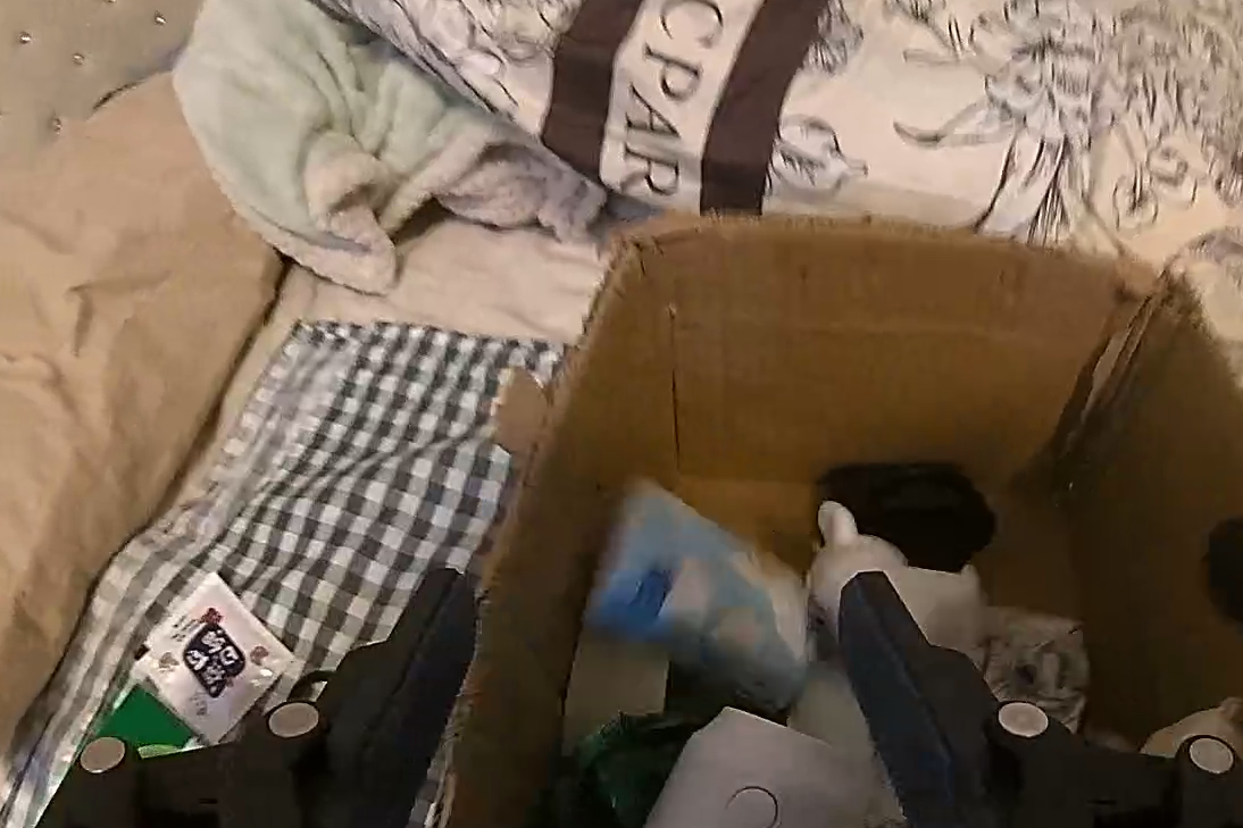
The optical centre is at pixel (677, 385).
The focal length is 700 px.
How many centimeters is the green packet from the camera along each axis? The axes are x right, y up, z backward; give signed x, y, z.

(-18.3, -11.2, -18.3)

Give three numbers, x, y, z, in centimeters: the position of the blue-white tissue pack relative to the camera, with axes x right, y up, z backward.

(0.8, -4.9, -18.7)

